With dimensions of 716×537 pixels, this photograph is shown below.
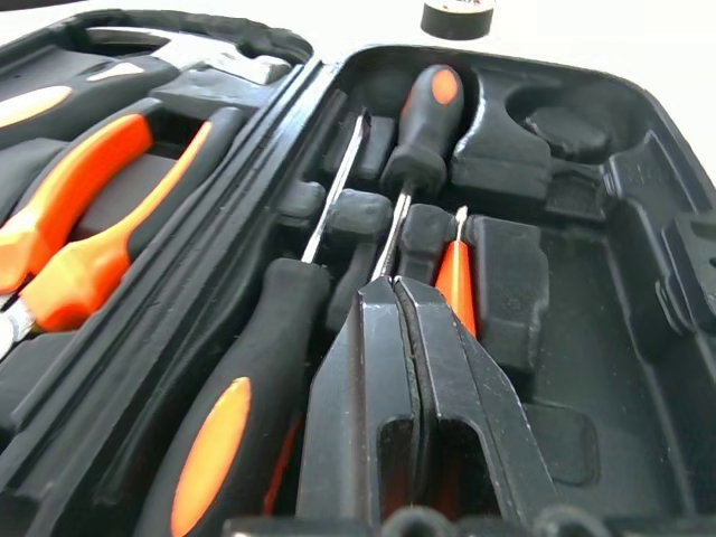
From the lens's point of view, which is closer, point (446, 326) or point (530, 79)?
point (446, 326)

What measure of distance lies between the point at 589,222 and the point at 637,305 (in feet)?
0.116

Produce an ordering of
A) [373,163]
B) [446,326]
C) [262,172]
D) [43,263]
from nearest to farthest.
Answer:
[446,326] → [43,263] → [262,172] → [373,163]

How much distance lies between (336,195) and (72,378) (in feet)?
0.298

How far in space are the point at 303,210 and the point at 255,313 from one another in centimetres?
4.0

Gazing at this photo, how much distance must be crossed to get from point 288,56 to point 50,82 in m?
0.102

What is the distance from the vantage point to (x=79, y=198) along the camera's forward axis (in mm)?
134

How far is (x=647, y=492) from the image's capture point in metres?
0.100

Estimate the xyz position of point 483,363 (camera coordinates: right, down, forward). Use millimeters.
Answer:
(19, 14, 66)

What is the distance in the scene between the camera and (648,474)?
10.3cm

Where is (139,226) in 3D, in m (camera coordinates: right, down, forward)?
(-0.061, -0.012, 0.122)

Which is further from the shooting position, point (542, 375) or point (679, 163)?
point (679, 163)

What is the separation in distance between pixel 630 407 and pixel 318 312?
0.085 meters

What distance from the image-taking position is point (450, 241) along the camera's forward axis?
13.4 centimetres

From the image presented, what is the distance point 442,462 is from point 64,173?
0.450 feet

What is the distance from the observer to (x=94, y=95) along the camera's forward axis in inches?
6.68

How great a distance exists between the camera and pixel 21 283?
0.110 meters

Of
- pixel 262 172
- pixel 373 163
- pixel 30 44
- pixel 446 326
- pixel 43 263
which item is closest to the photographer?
pixel 446 326

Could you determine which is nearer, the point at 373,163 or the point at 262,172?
the point at 262,172

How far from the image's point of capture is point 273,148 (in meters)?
0.150

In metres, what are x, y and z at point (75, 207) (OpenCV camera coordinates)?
(-0.085, -0.019, 0.131)

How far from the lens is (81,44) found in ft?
0.701

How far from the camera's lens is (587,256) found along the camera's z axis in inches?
5.86
